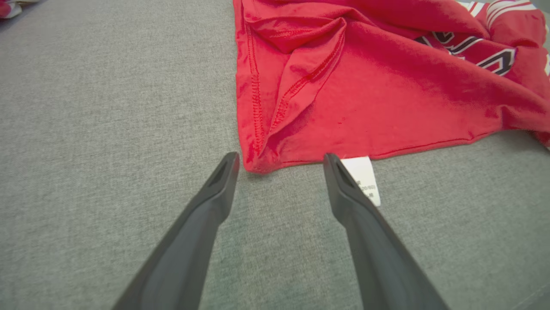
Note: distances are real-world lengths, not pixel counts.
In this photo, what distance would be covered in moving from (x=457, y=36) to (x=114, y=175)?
1.037ft

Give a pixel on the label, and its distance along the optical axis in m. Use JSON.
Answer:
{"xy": [365, 178], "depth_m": 0.132}

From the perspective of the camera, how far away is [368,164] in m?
0.14

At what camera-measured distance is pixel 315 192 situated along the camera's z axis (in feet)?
0.42

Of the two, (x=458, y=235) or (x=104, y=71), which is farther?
(x=104, y=71)

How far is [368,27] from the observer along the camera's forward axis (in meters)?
0.18

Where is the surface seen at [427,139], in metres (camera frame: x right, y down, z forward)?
(0.112, -0.006, 0.151)

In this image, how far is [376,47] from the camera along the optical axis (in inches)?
7.20

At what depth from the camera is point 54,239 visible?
0.345ft

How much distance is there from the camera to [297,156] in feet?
0.45

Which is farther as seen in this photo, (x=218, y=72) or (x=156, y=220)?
(x=218, y=72)

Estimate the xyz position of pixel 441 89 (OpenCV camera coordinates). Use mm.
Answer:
(138, -48, 170)

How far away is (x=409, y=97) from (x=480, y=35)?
0.12 m

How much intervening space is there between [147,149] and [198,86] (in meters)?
0.06

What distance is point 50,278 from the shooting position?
0.10 m

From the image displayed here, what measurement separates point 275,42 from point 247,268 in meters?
0.17

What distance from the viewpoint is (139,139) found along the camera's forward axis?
136 mm

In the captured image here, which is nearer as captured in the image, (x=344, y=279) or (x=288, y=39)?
(x=344, y=279)
